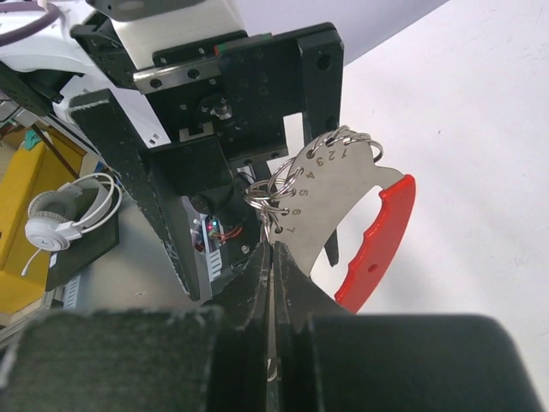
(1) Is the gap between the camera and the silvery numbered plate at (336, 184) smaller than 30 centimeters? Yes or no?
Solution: Yes
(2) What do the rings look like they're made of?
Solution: Shiny metal
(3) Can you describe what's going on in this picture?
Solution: A robot arm with a black gripper is near a fan-shaped metal piece that has a red handle, numbers and several metal rings on it. Dark gripper fingers stick in from the bottom edge, and the background is mostly a plain pale surface. Off to the left are a pair of white headphones and something yellow.
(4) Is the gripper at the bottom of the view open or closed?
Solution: It looks closed or nearly closed, with its fingers close together.
